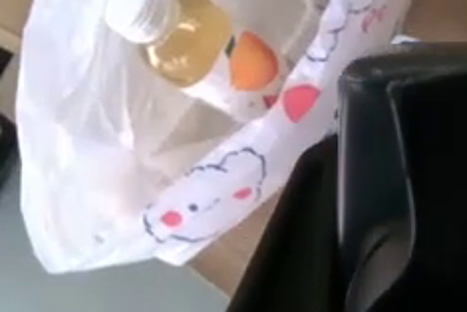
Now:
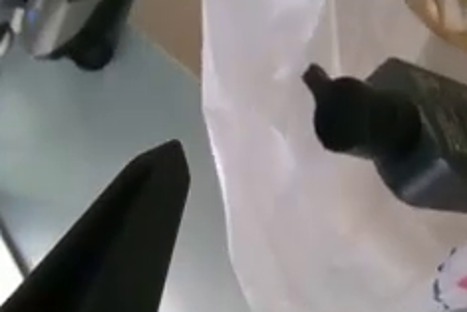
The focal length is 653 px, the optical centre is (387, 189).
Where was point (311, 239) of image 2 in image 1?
[85, 211]
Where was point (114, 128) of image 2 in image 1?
out of view
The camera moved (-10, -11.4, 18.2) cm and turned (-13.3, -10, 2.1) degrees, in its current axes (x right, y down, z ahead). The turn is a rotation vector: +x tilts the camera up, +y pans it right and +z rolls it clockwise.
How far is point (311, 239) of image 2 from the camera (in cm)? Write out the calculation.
Match in image 1: (85, 211)
Lens distortion: small
Without the rotation = (85, 211) rotated by (13.3, 10, -2.1) degrees = (209, 69)
Shift in y = 69 - 239 = -170 px
Pixels from centre = 69 - 189 = -120 px
Depth = (focal length * move down - pixels from centre * move ahead) / shift = (653 * (-11.4) - (-120) * 18.2) / (-170) = (-7444.2 - (-2184)) / (-170) = -5260.2 / (-170) = 30.9 cm
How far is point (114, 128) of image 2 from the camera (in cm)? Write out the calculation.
Match in image 1: out of view, so can't triangulate
Depth by eye ≈ 213.5 cm
